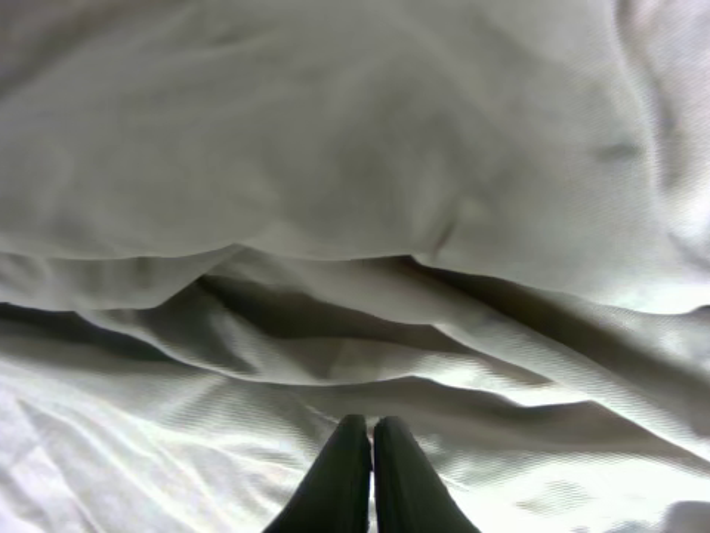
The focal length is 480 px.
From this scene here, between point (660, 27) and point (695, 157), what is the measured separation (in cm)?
2.6

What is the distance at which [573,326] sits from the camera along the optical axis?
0.113 meters

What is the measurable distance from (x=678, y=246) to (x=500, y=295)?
0.127 feet

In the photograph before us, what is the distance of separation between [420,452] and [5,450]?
0.178 m

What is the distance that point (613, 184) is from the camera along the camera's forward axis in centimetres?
9.8

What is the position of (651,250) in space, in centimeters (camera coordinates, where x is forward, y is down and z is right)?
(9.8, -0.3, 6.2)

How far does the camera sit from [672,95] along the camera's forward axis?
0.092 m

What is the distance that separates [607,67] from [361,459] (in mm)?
88

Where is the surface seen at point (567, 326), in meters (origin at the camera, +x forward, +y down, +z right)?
(0.114, 0.014, 0.051)

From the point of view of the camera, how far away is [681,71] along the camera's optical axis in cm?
9.1

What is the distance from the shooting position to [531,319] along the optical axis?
116mm

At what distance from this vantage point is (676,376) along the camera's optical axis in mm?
108

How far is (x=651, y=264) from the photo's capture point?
98mm

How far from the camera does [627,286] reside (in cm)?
10.0

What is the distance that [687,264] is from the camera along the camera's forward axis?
9.7 centimetres

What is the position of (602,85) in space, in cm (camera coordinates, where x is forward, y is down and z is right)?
(9.5, -3.7, 5.0)
